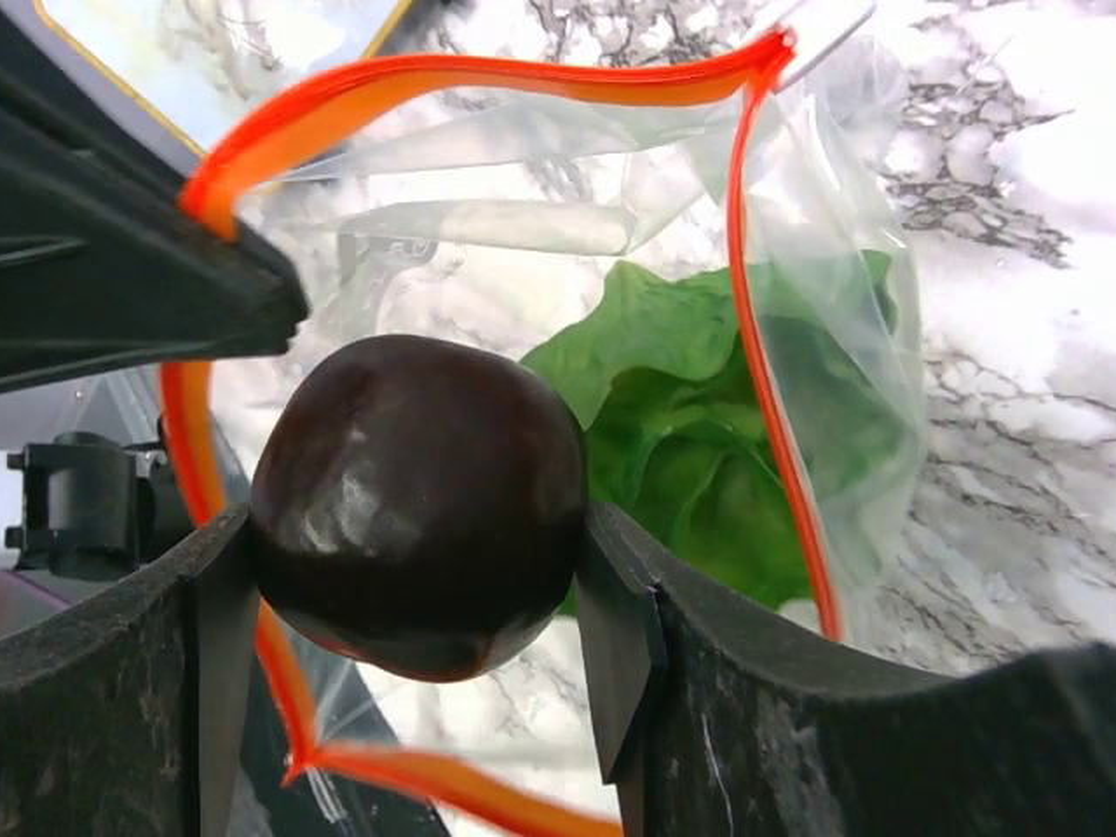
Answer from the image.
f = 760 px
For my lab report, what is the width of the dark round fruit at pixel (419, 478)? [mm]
55 mm

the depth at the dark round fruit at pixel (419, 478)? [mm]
117 mm

